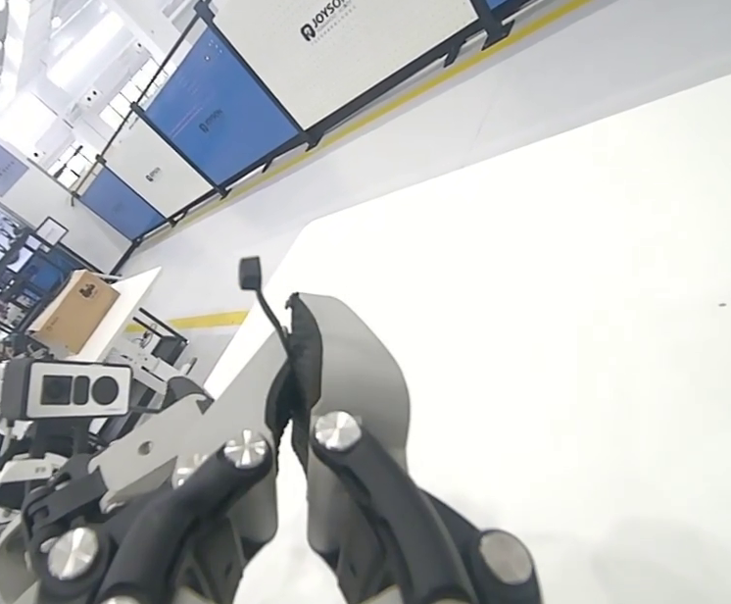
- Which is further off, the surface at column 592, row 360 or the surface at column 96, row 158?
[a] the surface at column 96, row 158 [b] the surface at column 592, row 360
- [a] the surface at column 96, row 158
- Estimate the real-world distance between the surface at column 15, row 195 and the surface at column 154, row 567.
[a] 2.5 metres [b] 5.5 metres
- [b] 5.5 metres
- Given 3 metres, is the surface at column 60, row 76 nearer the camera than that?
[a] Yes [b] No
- [b] No
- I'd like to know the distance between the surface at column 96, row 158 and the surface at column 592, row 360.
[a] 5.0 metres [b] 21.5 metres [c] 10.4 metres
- [a] 5.0 metres
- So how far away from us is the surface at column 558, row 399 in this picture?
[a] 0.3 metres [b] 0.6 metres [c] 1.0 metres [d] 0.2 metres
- [a] 0.3 metres
